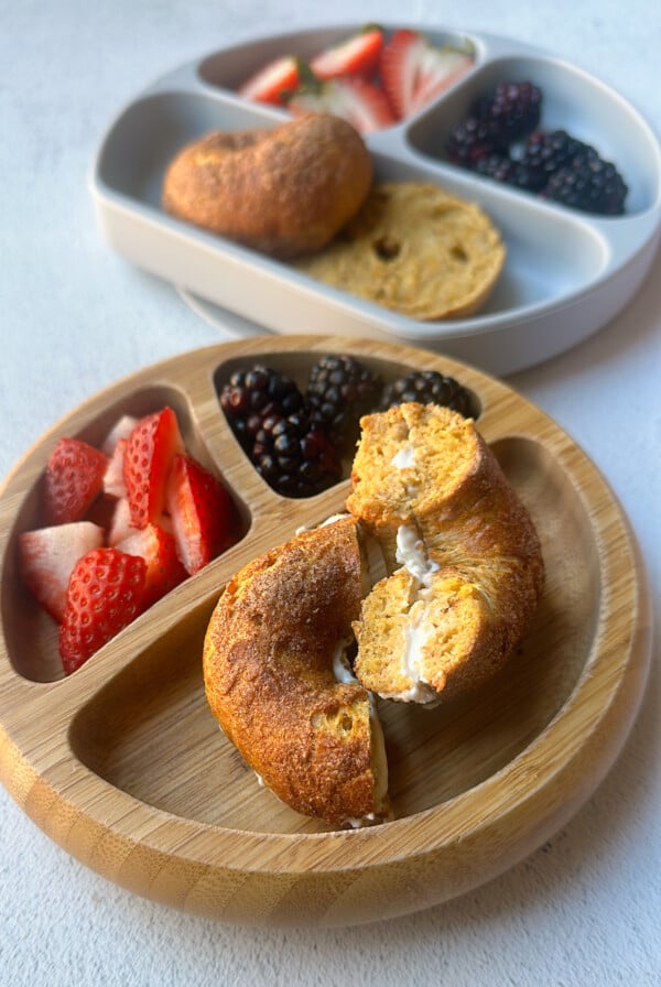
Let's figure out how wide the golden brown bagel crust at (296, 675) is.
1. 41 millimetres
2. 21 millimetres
1.
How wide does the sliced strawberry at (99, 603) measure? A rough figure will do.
21 millimetres
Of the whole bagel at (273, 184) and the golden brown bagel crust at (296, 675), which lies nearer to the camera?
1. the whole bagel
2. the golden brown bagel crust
2.
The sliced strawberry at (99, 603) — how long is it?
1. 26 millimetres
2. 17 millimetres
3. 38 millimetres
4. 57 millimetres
3.
